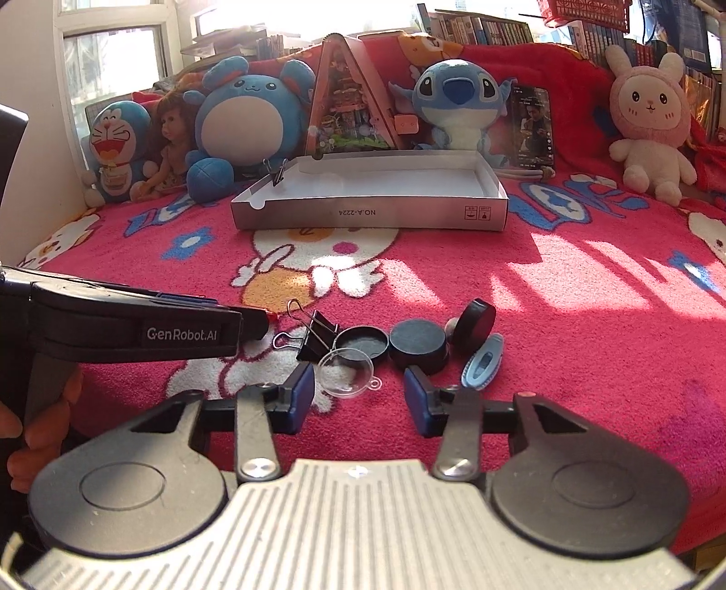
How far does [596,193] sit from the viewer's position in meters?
0.393

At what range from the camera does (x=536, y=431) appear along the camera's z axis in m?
0.065

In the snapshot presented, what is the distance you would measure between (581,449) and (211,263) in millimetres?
340

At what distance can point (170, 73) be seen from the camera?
768mm

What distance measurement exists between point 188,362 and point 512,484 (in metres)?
0.214

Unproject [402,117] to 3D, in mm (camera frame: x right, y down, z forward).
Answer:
(73, -288, 514)

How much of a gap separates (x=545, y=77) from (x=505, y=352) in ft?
1.839

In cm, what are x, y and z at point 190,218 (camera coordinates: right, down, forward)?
(-24.4, -10.2, 44.1)

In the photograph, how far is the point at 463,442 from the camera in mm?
66

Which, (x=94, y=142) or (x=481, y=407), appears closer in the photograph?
(x=481, y=407)

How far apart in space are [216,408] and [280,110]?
550 millimetres

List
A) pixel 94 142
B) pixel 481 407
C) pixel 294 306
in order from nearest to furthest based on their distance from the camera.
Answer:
pixel 481 407 → pixel 294 306 → pixel 94 142

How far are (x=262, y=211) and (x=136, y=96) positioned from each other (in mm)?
664

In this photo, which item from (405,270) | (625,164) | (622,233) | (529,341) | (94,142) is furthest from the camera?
(94,142)

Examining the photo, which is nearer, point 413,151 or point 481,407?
point 481,407

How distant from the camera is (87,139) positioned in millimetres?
554

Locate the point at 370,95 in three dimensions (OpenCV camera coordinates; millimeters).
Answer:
(18, -305, 473)

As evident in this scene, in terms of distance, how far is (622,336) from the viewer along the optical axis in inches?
7.17

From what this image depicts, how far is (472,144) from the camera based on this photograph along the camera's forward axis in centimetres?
48.2

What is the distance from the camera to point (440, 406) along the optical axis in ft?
0.298

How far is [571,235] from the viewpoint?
0.303 metres

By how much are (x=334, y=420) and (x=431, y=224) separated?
0.743 ft

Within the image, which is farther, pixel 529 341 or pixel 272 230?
pixel 272 230
